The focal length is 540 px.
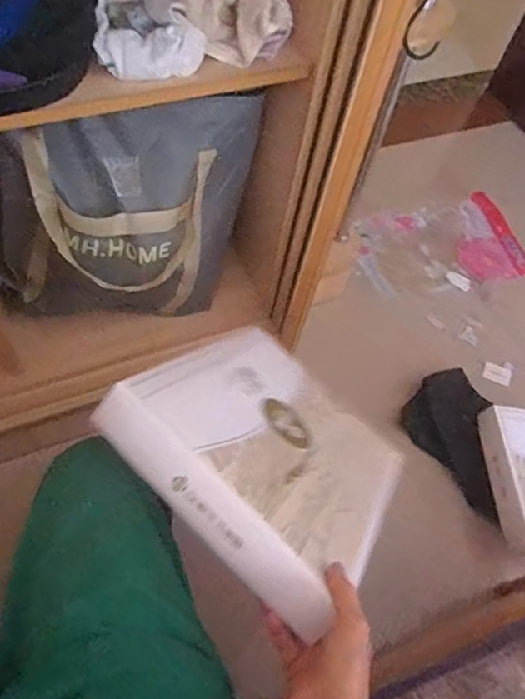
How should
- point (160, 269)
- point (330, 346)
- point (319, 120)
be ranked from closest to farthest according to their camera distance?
1. point (319, 120)
2. point (160, 269)
3. point (330, 346)

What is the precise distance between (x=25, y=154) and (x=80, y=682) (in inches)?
25.38

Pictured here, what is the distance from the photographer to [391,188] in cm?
151.1

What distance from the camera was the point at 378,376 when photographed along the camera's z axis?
4.347 ft

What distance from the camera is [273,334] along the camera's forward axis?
1.133 meters

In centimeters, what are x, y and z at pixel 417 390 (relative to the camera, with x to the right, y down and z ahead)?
(34.3, 8.9, 123.4)

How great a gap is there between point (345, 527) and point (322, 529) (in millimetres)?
35

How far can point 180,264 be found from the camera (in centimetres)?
93.9

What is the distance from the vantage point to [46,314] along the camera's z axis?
1.002 meters

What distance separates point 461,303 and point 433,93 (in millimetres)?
1032

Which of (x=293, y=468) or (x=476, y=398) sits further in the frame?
(x=476, y=398)

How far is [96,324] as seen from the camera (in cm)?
105.3

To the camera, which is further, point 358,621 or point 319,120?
point 319,120

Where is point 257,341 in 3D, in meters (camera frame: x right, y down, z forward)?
(-0.007, -0.012, 0.763)

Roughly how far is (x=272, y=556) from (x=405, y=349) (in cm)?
93.1

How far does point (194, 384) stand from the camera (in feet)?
1.863

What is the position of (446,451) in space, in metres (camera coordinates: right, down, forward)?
(0.381, 0.212, 1.163)

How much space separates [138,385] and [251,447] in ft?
0.422

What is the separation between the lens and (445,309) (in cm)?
138.2

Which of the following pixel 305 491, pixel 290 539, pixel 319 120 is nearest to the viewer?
pixel 290 539

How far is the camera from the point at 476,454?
3.672 feet

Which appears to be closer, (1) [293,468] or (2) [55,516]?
(2) [55,516]

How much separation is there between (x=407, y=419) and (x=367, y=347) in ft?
0.664
